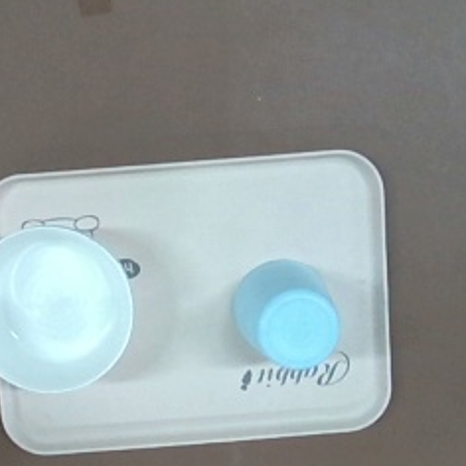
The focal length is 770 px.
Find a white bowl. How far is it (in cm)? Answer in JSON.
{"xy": [46, 291], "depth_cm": 57.6}
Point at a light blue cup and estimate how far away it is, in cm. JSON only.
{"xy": [283, 309], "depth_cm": 50.5}
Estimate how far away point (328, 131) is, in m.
0.578
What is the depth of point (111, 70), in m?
0.571
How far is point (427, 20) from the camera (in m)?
0.567
